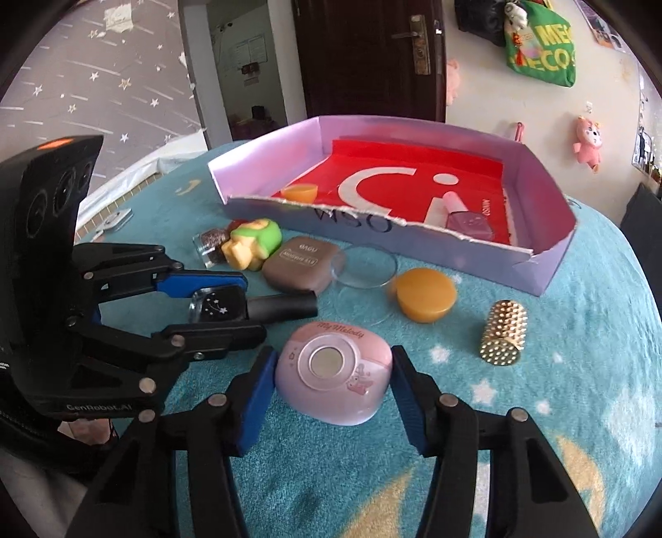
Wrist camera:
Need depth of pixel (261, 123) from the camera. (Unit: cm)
337.4 centimetres.
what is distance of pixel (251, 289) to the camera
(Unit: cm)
17.8 centimetres.
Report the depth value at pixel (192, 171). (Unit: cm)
44.6 centimetres.
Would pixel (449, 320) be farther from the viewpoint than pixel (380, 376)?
Yes.
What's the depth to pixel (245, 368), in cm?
13.5 centimetres.
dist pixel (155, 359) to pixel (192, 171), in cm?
51.2 centimetres.
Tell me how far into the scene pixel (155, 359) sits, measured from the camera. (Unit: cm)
8.2 centimetres.
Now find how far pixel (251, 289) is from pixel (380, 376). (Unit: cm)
12.1 centimetres.
